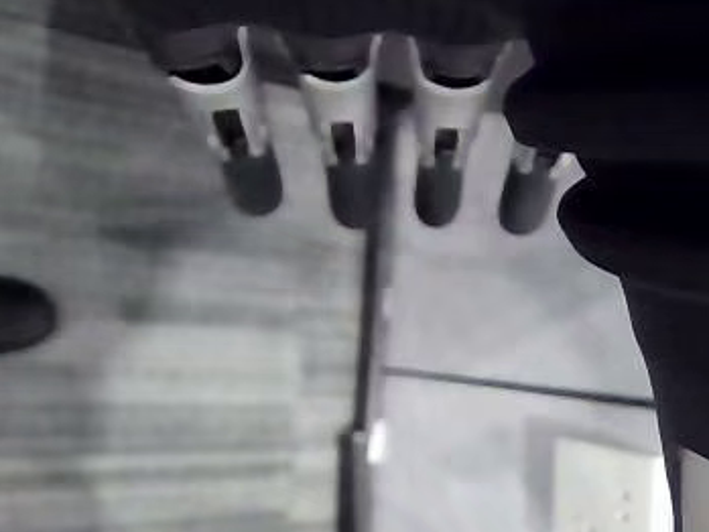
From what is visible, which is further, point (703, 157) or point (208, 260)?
point (208, 260)

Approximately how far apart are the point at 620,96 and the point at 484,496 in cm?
45.6

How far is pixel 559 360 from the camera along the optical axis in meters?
0.41

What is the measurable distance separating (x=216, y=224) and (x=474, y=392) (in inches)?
12.57

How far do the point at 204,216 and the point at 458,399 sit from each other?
31.7cm

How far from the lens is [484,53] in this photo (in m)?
0.12

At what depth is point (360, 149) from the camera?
178 mm

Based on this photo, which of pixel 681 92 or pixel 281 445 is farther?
pixel 281 445

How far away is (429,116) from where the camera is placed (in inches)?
5.86

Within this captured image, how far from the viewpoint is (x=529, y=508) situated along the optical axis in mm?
414

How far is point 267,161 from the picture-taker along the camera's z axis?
0.498ft

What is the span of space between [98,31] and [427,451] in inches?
19.29

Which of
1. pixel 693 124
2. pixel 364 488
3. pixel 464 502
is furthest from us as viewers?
pixel 364 488

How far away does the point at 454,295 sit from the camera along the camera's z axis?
0.53 m

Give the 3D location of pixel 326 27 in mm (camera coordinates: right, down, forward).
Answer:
(-4, -34, 94)

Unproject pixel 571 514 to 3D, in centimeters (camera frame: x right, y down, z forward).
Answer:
(14.2, 16.3, 37.8)

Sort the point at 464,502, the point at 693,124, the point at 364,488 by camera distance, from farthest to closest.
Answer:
the point at 364,488 > the point at 464,502 > the point at 693,124

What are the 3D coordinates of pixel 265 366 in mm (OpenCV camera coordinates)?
(-94, 109, 655)

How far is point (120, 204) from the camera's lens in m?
0.61

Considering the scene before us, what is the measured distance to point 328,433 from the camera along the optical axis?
2.234 ft

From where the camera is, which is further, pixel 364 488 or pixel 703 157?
pixel 364 488

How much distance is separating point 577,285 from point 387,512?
32.4 centimetres

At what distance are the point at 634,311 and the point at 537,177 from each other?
0.266ft
